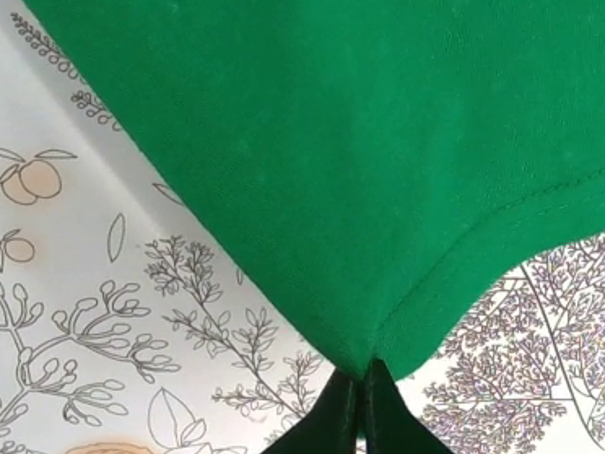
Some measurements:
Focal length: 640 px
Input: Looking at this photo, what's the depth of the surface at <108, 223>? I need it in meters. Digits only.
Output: 0.163
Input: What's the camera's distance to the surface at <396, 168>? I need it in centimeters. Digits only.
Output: 15.6
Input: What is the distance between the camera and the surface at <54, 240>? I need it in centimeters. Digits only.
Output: 16.3
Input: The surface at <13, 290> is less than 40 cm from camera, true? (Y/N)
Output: Y.
